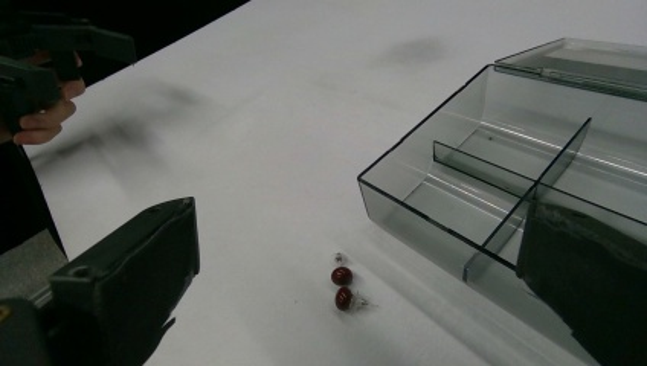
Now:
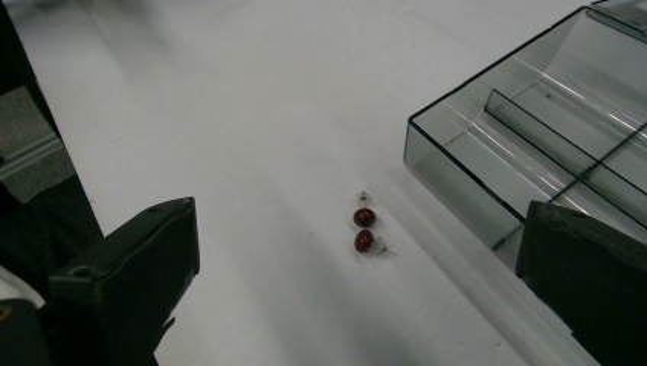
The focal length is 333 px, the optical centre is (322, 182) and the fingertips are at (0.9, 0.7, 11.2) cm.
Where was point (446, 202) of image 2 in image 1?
[414, 246]
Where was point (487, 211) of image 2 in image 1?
[454, 248]
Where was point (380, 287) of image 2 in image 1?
[366, 341]
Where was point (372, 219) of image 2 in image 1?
[349, 276]
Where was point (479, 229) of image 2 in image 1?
[452, 267]
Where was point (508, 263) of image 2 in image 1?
[484, 293]
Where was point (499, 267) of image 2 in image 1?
[479, 299]
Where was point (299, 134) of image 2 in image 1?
[276, 213]
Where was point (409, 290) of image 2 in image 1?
[395, 339]
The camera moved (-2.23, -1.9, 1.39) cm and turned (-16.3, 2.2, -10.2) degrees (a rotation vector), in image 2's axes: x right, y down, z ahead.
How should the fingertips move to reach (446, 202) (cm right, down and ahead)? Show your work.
Match in image 1: (414, 246)
Lens distortion: small
With the camera's turn undone = (414, 246) rotated by (16.3, -2.2, 10.2) degrees = (395, 164)
Shift in x = 395 - 446 = -51 px
Pixels from centre = 395 - 322 = 73 px
Depth = (focal length * move right - pixels from centre * move ahead) / shift = (333 * (-2.23) - 73 * 1.39) / (-51) = (-742.59 - 101.47) / (-51) = -844.06 / (-51) = 16.6 cm
Right of the camera = (x - centre x) * depth / focal length = (446 - 322) * 16.6 / 333 = 6.2 cm
Down from the camera = (y - centre y) * depth / focal length = (202 - 182) * 16.6 / 333 = 1.0 cm
Offset = (right, down, depth) - fingertips = (6.2, 1.0, 16.6) - (0.9, 0.7, 11.2) = (5.3, 0.3, 5.4) cm
If I closed now, would that point be between the fingertips? no
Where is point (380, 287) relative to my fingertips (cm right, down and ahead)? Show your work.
Match in image 1: (366, 341)
Lens distortion: small
With the camera's turn undone = (366, 341) rotated by (16.3, -2.2, 10.2) degrees = (332, 240)
Shift in x = 332 - 380 = -48 px
Pixels from centre = 332 - 322 = 10 px
Depth = (focal length * move right - pixels from centre * move ahead) / shift = (333 * (-2.23) - 10 * 1.39) / (-48) = (-742.59 - 13.9) / (-48) = -756.49 / (-48) = 15.8 cm
Right of the camera = (x - centre x) * depth / focal length = (380 - 322) * 15.8 / 333 = 2.8 cm
Down from the camera = (y - centre y) * depth / focal length = (287 - 182) * 15.8 / 333 = 5.0 cm
Offset = (right, down, depth) - fingertips = (2.8, 5.0, 15.8) - (0.9, 0.7, 11.2) = (1.9, 4.3, 4.6) cm
If I closed now, would that point be between the fingertips? no
